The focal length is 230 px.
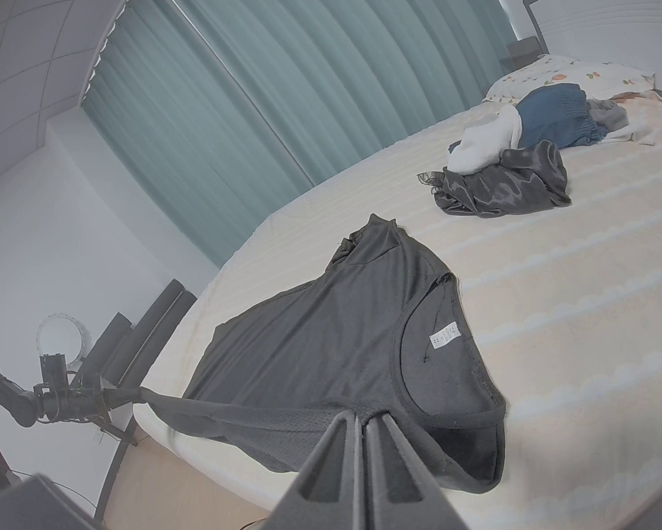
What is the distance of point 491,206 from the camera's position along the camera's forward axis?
11.75 inches

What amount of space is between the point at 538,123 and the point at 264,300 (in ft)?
2.197

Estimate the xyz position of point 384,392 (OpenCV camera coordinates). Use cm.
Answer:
(5.1, 12.4, 20.4)

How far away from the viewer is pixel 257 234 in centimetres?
140.7

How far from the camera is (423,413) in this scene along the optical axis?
0.163m

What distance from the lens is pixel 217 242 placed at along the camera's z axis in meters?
2.459

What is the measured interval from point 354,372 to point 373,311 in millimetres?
86

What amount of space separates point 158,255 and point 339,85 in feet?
7.409

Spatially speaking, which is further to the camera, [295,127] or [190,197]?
[190,197]

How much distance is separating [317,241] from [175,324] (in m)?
2.212

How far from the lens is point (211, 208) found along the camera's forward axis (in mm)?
2190

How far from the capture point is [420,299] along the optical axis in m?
0.269

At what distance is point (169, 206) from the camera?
7.441 feet

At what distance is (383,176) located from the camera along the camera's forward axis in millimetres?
778

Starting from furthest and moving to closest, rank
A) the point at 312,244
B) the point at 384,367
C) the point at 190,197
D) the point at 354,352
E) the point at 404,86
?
the point at 190,197, the point at 404,86, the point at 312,244, the point at 354,352, the point at 384,367

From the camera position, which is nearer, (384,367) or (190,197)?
(384,367)

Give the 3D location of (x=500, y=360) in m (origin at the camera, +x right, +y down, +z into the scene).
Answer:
(0.147, 0.081, 0.161)

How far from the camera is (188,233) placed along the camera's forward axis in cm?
245.8

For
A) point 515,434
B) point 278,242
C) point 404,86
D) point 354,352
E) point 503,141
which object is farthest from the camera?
point 404,86

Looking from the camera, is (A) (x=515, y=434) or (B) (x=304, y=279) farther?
(B) (x=304, y=279)

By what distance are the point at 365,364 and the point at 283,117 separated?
70.03 inches

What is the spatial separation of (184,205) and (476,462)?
2.778 meters

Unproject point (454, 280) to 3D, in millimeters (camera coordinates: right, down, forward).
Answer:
(147, 16, 255)
